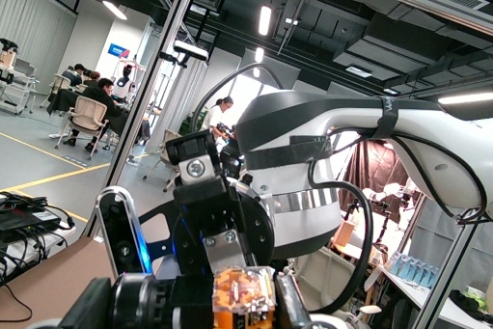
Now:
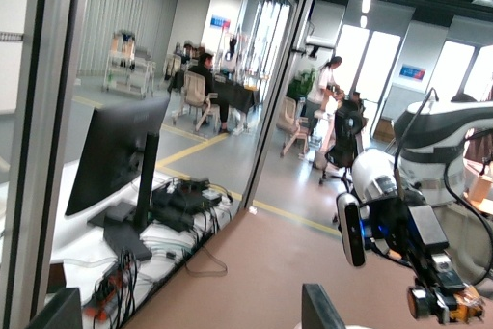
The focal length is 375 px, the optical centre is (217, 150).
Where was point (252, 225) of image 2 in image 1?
[92, 256]
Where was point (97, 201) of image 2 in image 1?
out of view
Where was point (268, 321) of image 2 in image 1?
out of view
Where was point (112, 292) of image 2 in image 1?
out of view
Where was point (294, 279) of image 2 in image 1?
hidden
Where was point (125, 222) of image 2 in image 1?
out of view
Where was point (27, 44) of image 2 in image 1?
out of view
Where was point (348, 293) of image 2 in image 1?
out of view
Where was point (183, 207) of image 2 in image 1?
out of view
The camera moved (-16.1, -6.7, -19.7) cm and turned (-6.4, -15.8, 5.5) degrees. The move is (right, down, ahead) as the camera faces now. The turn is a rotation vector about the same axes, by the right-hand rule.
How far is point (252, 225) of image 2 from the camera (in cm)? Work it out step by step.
Same point in image 1: (92, 256)
Lens distortion: small
Without the rotation = (92, 256) rotated by (6.4, 15.8, -5.5) degrees = (209, 214)
Shift in x = 209 - 252 = -43 px
Pixels from centre = 209 - 217 = -8 px
Depth = (focal length * move right - pixels from centre * move ahead) / shift = (375 * (-16.1) - (-8) * (-19.7)) / (-43) = (-6037.5 - 157.6) / (-43) = -6195.1 / (-43) = 144.1 cm
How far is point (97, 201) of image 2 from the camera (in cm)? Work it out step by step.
Same point in image 1: out of view, so can't triangulate
Depth ~ 106.8 cm
